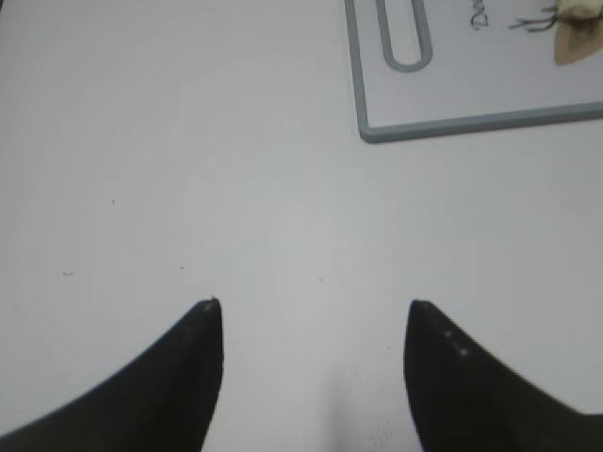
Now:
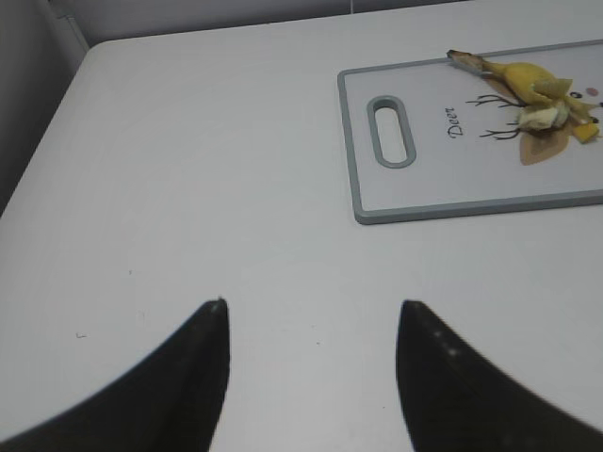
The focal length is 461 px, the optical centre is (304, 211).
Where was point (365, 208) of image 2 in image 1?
[371, 124]
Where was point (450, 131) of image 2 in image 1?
[474, 20]
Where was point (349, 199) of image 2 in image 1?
[353, 111]
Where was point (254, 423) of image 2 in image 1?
[259, 364]
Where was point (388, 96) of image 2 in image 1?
out of view
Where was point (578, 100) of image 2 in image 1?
out of view
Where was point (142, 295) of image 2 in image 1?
[129, 228]
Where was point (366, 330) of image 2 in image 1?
[374, 265]
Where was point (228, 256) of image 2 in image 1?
[220, 183]
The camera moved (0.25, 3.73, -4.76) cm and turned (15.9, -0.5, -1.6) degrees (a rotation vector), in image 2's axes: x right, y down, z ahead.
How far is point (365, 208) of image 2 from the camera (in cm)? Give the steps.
Match in image 1: (371, 124)
Lens distortion: small
Corrected for the turn = (371, 124) rotated by (-15.9, 0.5, 1.6) degrees = (375, 255)
Parallax in y = 255 - 208 = 47 px
Pixels from centre = 255 - 211 = 44 px
Depth = (focal length × move down - pixels from centre × move ahead) / parallax = (461 × 3.73 - 44 × (-4.76)) / 47 = (1719.53 - (-209.44)) / 47 = 1928.97 / 47 = 41.0 cm
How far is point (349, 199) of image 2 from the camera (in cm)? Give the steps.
Match in image 1: (353, 111)
Lens distortion: small
Corrected for the turn = (353, 111) rotated by (-15.9, 0.5, 1.6) degrees = (357, 242)
Parallax in y = 242 - 199 = 43 px
Pixels from centre = 242 - 211 = 31 px
Depth = (focal length × move down - pixels from centre × move ahead) / parallax = (461 × 3.73 - 31 × (-4.76)) / 43 = (1719.53 - (-147.56)) / 43 = 1867.09 / 43 = 43.4 cm
